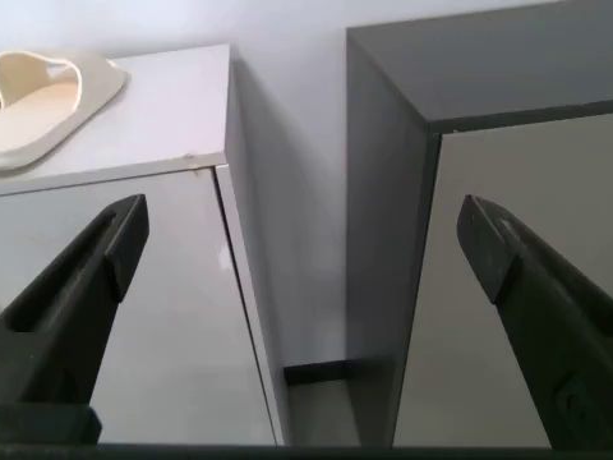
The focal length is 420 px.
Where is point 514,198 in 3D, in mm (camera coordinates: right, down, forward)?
(188, -29, 391)

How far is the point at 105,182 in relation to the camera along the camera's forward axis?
32.8 centimetres

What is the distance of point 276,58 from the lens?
588mm

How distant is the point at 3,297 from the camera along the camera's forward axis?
0.408 m

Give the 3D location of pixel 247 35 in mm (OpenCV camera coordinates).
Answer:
(-81, -266, 562)

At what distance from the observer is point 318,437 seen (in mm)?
939

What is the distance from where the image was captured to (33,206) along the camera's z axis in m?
0.336

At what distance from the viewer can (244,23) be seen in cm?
55.2

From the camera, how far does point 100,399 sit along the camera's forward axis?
589 mm

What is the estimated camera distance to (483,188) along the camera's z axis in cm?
37.9

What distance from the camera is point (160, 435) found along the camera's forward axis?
0.686 metres
